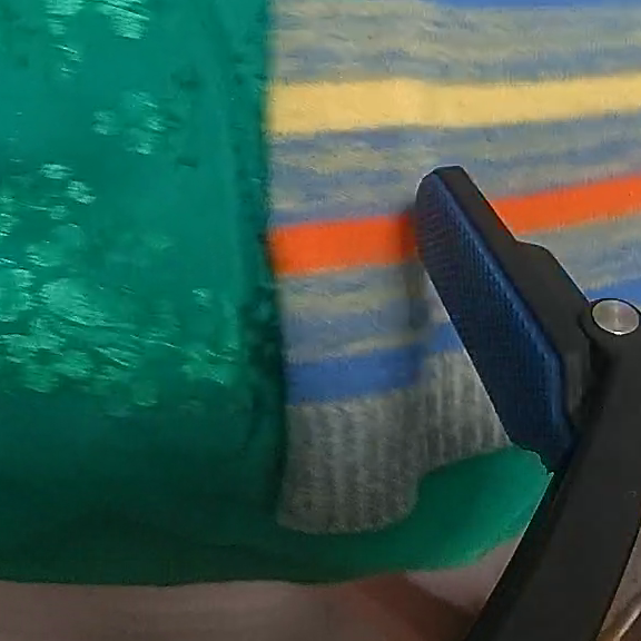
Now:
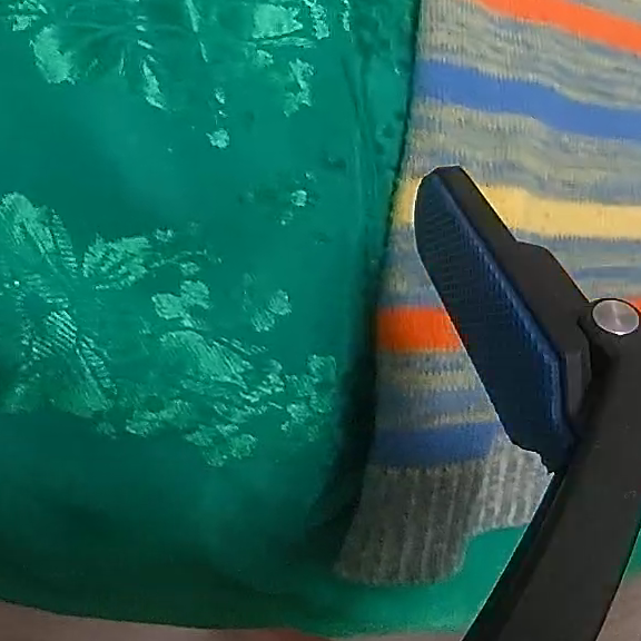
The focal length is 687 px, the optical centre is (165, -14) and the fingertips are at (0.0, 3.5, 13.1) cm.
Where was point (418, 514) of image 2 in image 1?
[344, 454]
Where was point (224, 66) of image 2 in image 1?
out of view
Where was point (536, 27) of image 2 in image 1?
out of view
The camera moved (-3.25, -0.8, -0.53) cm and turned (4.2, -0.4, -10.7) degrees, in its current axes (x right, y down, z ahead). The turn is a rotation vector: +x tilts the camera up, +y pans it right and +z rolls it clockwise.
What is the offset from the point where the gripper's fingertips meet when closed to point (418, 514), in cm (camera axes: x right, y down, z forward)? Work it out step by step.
In image 1: (344, 454)
Lens distortion: too large to triangulate
Depth by eye ≈ 9.6 cm
Right of the camera ≈ 4.8 cm
Down from the camera ≈ 10.2 cm
Offset = (right, down, depth) − fingertips = (4.8, 10.2, 9.6) − (0.0, 3.5, 13.1) = (4.8, 6.7, -3.5) cm
Would closing now pinch that exact spot? no
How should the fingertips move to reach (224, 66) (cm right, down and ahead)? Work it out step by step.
In image 1: out of view, so can't triangulate
Depth by eye ≈ 13.6 cm
Right of the camera = (x − centre x) × depth / focal length = (224 − 165) × 13.6 / 687 = 1.2 cm
Down from the camera = (y − centre y) × depth / focal length = (66 − (-14)) × 13.6 / 687 = 1.6 cm
Offset = (right, down, depth) − fingertips = (1.2, 1.6, 13.6) − (0.0, 3.5, 13.1) = (1.2, -1.9, 0.5) cm
Would closing now pinch that exact spot? maybe
